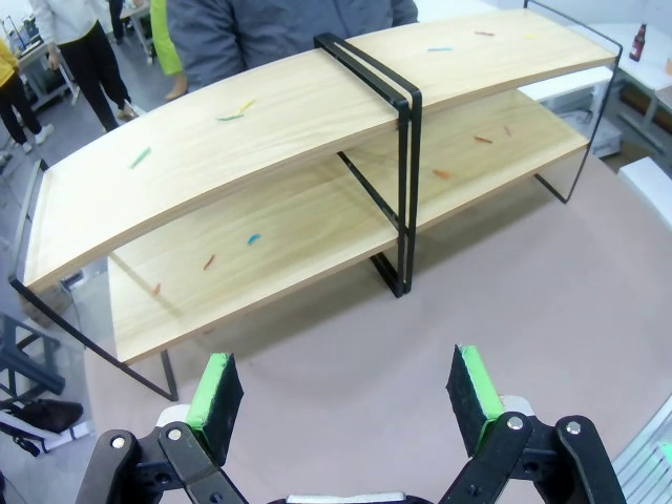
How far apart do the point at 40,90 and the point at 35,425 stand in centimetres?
340.8

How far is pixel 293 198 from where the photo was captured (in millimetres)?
541

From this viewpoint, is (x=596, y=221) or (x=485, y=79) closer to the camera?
(x=485, y=79)

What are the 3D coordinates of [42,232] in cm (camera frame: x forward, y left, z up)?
(31.9, 31.1, 2.7)

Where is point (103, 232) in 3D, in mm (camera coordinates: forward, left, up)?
(302, 211, 23)

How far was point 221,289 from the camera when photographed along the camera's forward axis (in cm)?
46.4

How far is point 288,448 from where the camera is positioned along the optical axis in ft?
1.609

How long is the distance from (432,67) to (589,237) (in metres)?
0.484

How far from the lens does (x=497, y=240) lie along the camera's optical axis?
644mm

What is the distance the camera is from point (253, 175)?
1.040 feet

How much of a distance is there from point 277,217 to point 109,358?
291 millimetres

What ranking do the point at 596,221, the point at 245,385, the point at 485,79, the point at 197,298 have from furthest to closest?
the point at 596,221, the point at 245,385, the point at 197,298, the point at 485,79

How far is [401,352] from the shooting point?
1.818ft

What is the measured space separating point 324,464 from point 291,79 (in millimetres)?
496

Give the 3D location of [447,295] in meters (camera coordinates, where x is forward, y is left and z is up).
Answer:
(0.597, -0.181, -0.061)

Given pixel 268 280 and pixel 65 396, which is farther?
pixel 65 396

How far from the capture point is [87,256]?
0.297 meters

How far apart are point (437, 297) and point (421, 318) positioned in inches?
1.80

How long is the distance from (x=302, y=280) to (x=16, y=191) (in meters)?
2.952

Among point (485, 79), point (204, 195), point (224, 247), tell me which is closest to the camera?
point (204, 195)

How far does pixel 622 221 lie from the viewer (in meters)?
0.635

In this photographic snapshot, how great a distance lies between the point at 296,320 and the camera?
604 mm

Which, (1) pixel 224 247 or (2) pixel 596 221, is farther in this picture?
(2) pixel 596 221
